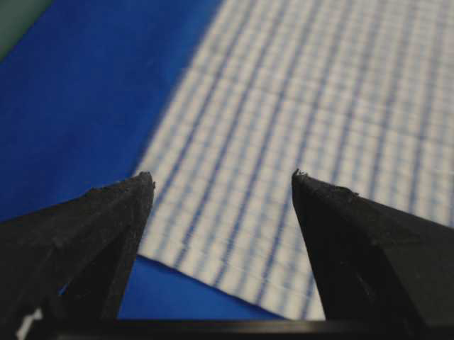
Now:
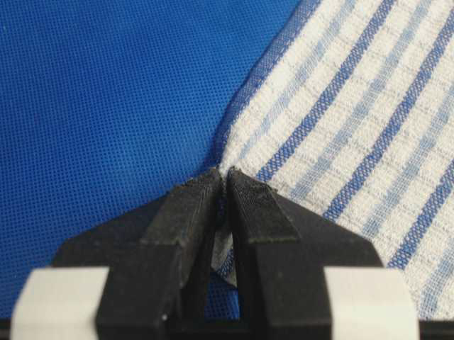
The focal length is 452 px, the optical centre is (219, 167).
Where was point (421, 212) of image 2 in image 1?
[216, 217]
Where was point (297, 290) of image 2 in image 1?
on the gripper
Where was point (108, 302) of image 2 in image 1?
on the gripper
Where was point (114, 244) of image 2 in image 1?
on the gripper
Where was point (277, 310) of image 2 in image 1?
on the gripper
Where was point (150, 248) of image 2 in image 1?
on the gripper
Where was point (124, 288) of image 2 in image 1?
on the gripper
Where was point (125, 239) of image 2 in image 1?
on the gripper
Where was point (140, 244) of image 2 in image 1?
on the gripper
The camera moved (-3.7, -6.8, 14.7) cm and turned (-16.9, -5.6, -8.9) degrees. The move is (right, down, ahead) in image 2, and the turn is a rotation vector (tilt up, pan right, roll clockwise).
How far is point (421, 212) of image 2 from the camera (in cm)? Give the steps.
Match in image 1: (216, 217)
Lens distortion: small
Corrected for the turn = (216, 217) rotated by (16.9, 5.6, 8.9) degrees = (263, 85)
Parallax in x = 263 - 421 = -158 px
Pixels from centre = 263 - 219 = 44 px
Depth = (focal length × move right - pixels from centre × move ahead) / parallax = (452 × (-3.7) - 44 × 14.7) / (-158) = (-1672.4 - 646.8) / (-158) = -2319.2 / (-158) = 14.7 cm
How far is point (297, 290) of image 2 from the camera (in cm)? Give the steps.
Match in image 1: it moves with the camera, so can't triangulate
Depth by eye ≈ 7.0 cm
